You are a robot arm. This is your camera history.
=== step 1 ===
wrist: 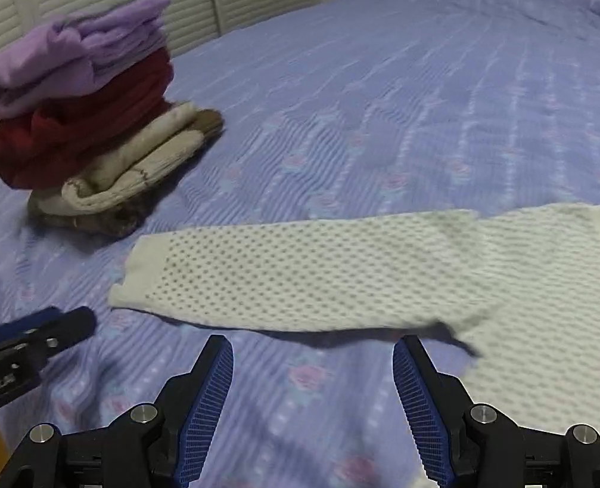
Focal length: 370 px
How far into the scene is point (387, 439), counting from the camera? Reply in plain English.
Close to 0.172 metres.

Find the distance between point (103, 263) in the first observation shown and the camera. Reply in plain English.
Estimated at 0.301 metres.

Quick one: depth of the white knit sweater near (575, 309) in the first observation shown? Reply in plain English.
Estimated at 0.184 metres.

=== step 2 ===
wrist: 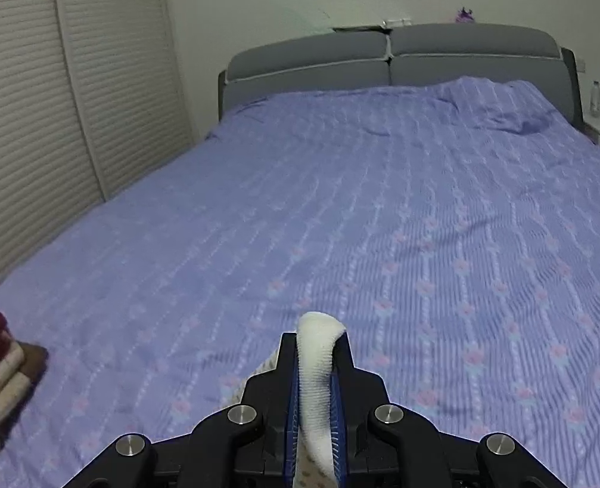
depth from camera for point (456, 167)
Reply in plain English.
0.756 metres, roughly.

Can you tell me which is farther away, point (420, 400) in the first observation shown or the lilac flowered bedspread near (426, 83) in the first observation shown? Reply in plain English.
Looks like the lilac flowered bedspread near (426, 83) in the first observation shown.

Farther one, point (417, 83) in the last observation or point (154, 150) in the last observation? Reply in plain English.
Point (154, 150) in the last observation is the more distant one.

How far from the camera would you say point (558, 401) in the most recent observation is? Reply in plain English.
Estimated at 0.264 metres.

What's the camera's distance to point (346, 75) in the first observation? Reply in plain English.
0.475 metres from the camera.

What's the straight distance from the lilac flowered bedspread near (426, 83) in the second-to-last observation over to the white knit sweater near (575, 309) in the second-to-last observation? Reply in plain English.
0.354 metres or so.

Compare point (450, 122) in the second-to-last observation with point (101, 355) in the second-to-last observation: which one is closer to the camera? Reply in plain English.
It's point (101, 355) in the second-to-last observation.

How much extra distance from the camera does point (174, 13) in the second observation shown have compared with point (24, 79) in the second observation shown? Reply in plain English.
By about 0.795 metres.

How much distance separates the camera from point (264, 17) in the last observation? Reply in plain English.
I'd estimate 1.810 metres.

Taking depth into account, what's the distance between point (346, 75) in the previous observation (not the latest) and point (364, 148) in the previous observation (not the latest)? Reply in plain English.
It comes to 0.202 metres.

